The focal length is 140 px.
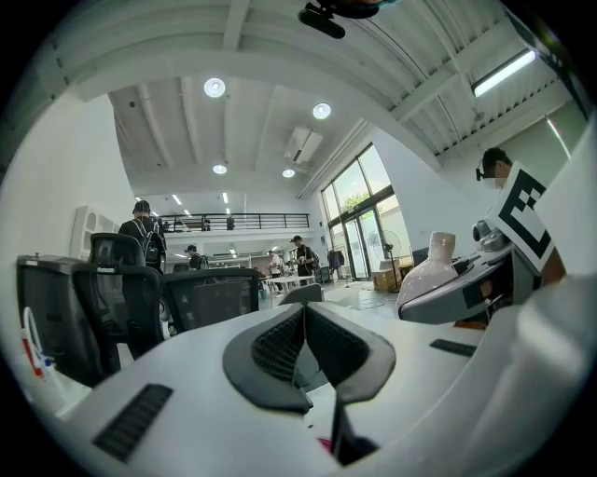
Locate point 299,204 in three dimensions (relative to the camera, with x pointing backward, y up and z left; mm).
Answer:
(-6919, 1580, 60)

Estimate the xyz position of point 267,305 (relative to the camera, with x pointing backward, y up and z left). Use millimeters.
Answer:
(-3265, -1755, 853)

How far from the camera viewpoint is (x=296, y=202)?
6.86 m

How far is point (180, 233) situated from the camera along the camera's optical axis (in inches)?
166.05

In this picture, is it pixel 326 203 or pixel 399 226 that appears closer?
pixel 399 226

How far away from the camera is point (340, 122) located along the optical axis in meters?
3.78

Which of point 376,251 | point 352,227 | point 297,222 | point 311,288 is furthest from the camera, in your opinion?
point 297,222

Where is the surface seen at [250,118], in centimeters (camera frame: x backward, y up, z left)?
(-341.9, 361.1, 155.6)

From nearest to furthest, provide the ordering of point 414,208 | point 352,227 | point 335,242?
point 414,208, point 352,227, point 335,242

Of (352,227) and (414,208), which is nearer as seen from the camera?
(414,208)

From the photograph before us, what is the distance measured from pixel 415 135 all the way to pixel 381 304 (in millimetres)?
2822

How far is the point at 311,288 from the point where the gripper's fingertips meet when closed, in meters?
0.85

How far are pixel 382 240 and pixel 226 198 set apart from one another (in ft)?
19.98

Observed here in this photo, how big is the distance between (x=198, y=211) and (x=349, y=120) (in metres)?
6.47

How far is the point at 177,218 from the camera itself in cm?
442.5

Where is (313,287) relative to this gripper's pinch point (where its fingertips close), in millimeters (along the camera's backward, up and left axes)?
(-813, -302, -80)

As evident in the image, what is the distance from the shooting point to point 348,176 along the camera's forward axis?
4.92m

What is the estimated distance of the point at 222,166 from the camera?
166.85 inches

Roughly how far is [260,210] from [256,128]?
10.927 ft

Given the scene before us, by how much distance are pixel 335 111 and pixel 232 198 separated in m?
5.04

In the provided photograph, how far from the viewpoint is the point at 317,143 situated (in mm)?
4266

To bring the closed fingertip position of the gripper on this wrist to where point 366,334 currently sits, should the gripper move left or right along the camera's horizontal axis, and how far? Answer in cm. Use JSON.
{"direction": "right", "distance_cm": 2.6}

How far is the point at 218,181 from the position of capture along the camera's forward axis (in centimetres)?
500.3

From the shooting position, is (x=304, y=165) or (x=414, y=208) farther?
(x=304, y=165)

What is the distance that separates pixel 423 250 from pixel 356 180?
3.35 metres

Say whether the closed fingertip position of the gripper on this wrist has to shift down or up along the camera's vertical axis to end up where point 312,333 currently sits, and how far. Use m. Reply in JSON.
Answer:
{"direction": "down", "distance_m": 0.021}

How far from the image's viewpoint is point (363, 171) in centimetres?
425.5
